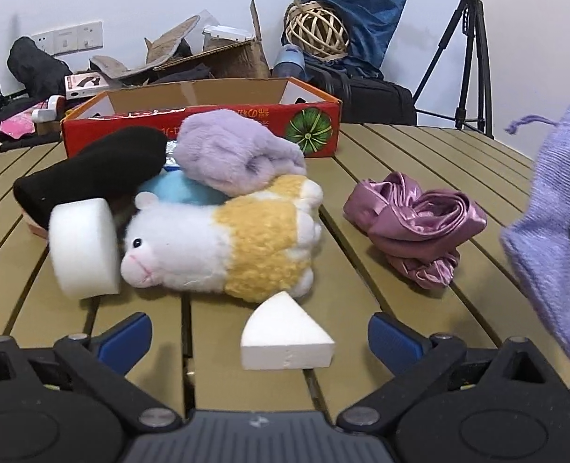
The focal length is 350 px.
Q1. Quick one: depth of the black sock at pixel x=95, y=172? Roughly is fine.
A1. ~19 centimetres.

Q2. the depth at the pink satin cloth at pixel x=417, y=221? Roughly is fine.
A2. ~20 centimetres.

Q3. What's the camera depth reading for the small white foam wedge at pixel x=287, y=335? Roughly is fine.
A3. ~16 centimetres.

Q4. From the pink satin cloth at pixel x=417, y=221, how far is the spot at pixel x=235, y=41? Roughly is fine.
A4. ~65 centimetres.

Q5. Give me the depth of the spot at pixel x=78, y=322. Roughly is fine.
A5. ~18 centimetres.

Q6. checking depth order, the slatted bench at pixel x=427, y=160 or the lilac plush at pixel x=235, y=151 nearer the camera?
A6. The lilac plush.

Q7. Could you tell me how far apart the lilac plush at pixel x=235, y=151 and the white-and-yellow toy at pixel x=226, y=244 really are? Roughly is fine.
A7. ~5 centimetres.

